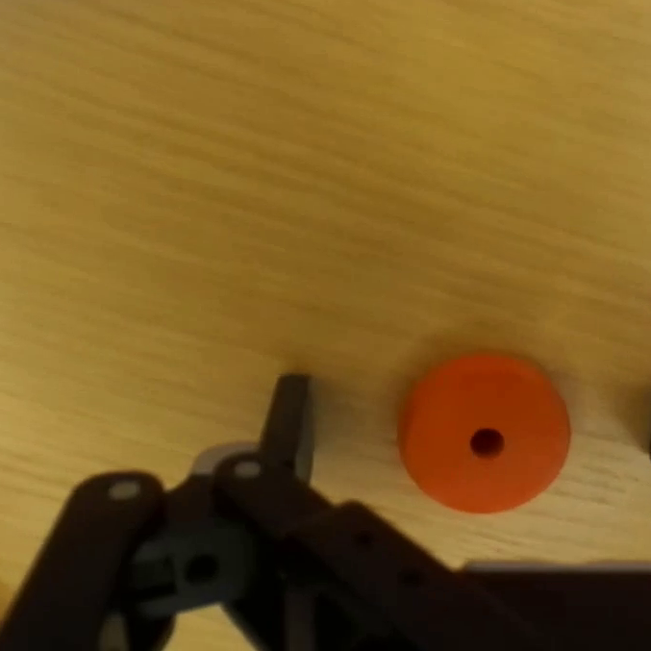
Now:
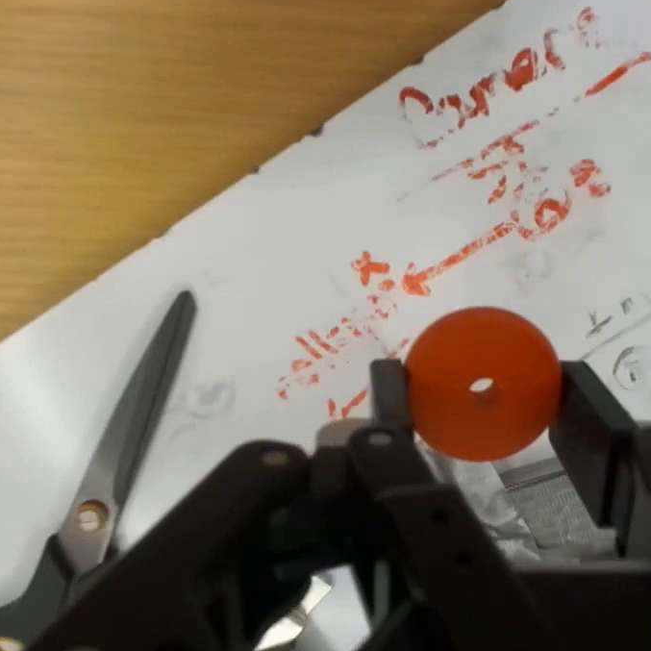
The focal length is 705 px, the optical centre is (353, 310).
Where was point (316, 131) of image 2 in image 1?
out of view
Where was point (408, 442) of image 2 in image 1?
on the gripper
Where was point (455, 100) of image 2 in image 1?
out of view
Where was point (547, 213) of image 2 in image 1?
out of view
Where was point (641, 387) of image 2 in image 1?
out of view
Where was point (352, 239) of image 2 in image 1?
out of view
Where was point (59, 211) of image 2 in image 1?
out of view
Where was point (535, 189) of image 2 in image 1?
out of view
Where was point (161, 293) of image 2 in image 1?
out of view
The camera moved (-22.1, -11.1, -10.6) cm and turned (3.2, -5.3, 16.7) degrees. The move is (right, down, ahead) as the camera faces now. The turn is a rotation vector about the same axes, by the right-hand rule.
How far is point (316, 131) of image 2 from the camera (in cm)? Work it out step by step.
Match in image 1: out of view, so can't triangulate
Depth ≈ 20.6 cm
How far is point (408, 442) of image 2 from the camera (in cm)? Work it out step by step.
Match in image 1: it moves with the camera, so can't triangulate
Depth ≈ 12.5 cm
